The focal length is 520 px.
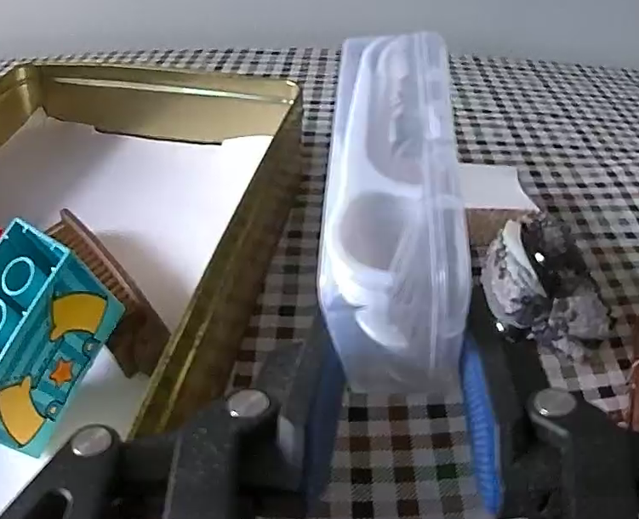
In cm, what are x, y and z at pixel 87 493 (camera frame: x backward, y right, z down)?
(-6.5, -3.5, 3.5)

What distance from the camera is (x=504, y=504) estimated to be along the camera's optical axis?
0.221ft

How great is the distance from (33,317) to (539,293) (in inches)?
6.47

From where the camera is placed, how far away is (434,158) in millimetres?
94

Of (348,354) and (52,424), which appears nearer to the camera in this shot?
(348,354)

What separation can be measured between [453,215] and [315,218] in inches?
6.59

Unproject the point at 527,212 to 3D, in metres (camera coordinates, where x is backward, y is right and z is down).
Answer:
(-0.218, 0.092, -0.020)

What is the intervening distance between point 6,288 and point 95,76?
0.187m

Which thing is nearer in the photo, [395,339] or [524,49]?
[395,339]

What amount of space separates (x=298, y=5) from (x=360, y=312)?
1.309 feet

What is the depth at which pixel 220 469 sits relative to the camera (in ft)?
0.230

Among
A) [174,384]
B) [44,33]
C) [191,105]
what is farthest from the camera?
[44,33]

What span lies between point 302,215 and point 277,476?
19.0 cm

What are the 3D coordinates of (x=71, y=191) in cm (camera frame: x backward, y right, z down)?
(-25.6, -13.5, -3.1)

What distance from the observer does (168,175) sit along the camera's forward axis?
269mm

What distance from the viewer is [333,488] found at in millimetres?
154

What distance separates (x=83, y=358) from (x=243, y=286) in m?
0.064

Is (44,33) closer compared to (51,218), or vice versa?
(51,218)

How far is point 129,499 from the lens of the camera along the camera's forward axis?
0.075 meters

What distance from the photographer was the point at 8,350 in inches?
4.85

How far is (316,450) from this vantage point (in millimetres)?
81

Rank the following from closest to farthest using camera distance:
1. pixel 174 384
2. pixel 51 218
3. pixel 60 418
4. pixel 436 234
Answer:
pixel 436 234 < pixel 174 384 < pixel 60 418 < pixel 51 218

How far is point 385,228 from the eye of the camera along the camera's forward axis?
0.086m
